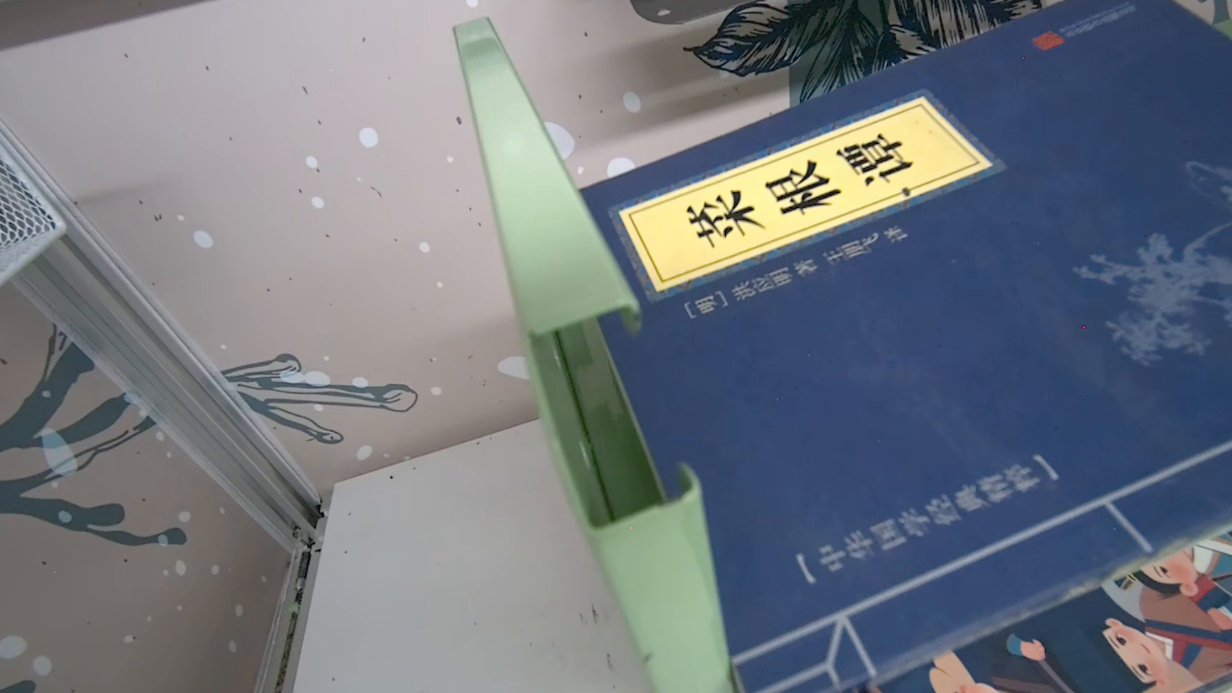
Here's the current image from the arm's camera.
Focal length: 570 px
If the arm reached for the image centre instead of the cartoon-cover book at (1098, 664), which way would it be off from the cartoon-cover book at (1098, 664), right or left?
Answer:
Left.
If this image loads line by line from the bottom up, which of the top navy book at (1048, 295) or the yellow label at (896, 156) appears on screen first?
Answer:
The top navy book.
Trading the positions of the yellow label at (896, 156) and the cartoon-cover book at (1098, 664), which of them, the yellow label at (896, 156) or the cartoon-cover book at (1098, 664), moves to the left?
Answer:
The cartoon-cover book.
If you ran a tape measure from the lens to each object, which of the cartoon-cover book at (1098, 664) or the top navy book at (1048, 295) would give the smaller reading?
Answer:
The top navy book.
